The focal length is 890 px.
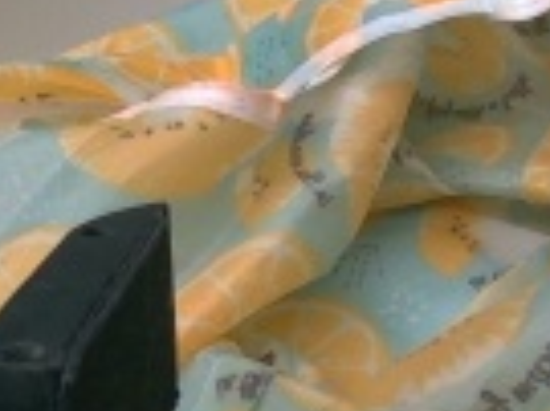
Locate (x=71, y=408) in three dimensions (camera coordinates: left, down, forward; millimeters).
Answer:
(16, 16, 72)

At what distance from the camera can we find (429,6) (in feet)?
0.70

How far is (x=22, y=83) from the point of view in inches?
8.51

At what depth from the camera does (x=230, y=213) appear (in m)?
0.19

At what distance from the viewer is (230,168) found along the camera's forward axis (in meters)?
0.19

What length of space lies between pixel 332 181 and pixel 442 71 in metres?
0.05

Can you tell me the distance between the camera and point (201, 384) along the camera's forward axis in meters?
0.16

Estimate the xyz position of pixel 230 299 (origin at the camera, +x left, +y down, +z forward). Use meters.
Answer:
(0.008, 0.019, 0.179)

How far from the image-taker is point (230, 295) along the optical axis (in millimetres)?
179

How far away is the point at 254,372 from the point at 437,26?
0.10 m

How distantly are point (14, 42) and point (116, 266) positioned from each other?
0.22m

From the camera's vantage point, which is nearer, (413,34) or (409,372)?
(409,372)

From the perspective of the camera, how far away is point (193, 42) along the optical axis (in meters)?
0.26

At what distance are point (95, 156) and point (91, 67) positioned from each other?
0.172 ft

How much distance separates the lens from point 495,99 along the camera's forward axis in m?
0.23

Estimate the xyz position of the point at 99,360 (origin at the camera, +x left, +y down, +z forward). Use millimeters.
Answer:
(15, 14, 79)

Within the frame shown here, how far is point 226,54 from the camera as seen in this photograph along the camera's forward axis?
0.847ft

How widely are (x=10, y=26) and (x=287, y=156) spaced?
13.0 centimetres

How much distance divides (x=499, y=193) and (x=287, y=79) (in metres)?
0.06
